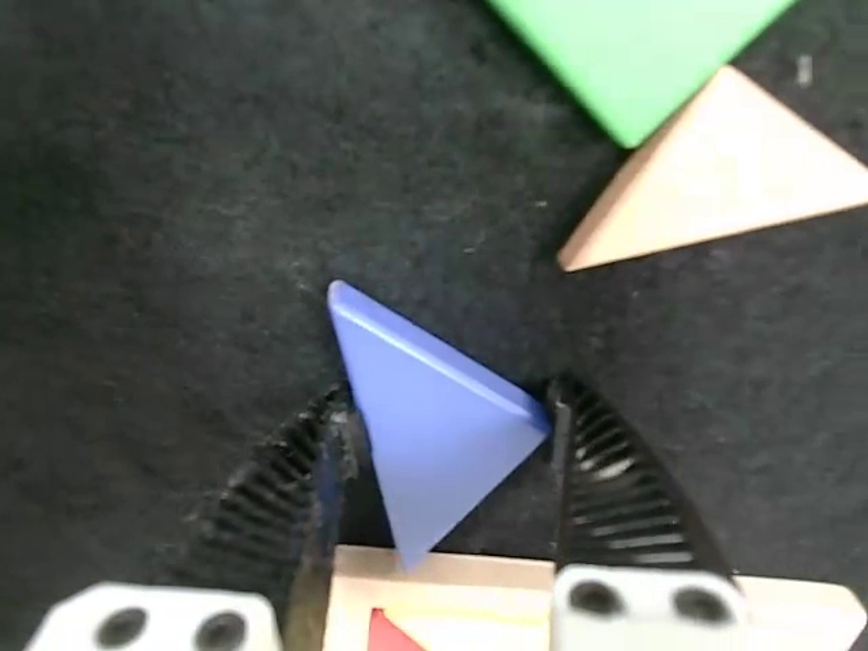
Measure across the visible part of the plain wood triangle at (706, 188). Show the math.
True size ≈ 2.3 cm
Edges: (687, 102), (718, 238)
Size in pixels = √((718 − 687)² + (238 − 102)²) = 139 px
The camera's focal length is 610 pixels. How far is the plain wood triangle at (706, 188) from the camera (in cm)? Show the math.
Distance from the camera = focal length × true size ÷ size in pixels = 610 × 2.3 ÷ 139 = 10.1 cm
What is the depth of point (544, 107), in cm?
10.2
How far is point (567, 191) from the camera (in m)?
0.11
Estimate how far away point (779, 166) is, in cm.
9.8
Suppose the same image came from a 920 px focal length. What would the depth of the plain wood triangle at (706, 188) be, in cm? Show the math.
Distance from the camera = focal length × true size ÷ size in pixels = 920 × 2.3 ÷ 139 = 15.2 cm
